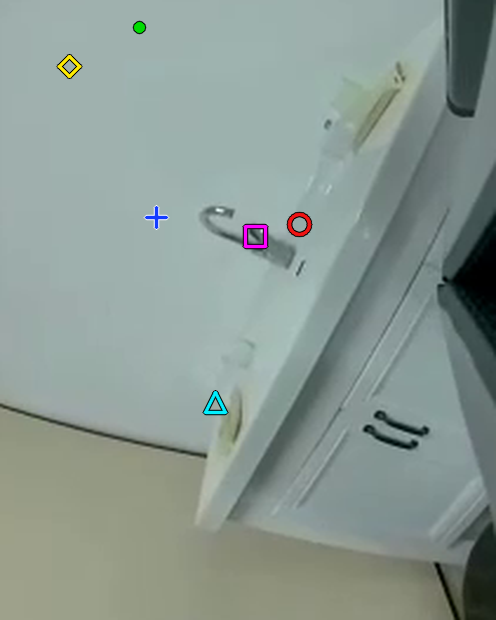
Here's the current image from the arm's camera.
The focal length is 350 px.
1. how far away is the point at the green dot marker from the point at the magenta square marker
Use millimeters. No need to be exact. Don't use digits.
six hundred forty-four millimetres
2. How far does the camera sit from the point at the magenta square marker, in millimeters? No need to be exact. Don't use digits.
eight hundred forty-seven millimetres
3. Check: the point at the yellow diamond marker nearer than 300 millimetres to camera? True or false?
false
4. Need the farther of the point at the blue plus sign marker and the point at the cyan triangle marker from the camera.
the point at the cyan triangle marker
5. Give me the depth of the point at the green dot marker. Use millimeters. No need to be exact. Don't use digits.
seven hundred fifty-eight millimetres
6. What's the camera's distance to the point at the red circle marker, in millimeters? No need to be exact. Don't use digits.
nine hundred fourteen millimetres
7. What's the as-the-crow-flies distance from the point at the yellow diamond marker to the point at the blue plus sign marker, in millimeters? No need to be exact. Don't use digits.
four hundred ninety-one millimetres
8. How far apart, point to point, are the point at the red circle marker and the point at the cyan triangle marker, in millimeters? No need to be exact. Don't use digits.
six hundred fifteen millimetres
